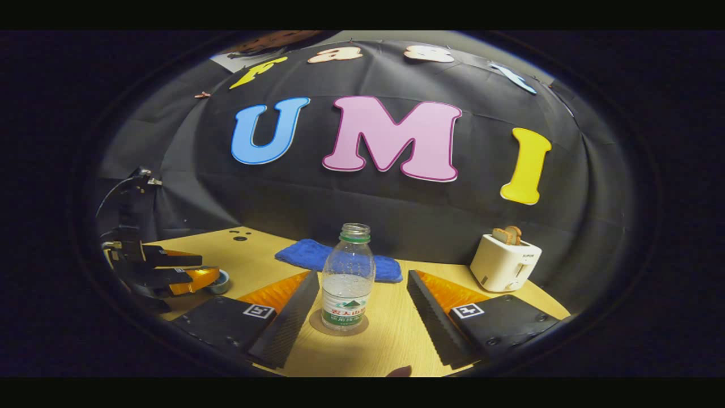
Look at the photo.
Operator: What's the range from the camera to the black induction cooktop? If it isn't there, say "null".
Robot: null
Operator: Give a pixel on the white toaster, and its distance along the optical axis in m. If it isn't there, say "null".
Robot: (504,263), 0.389 metres
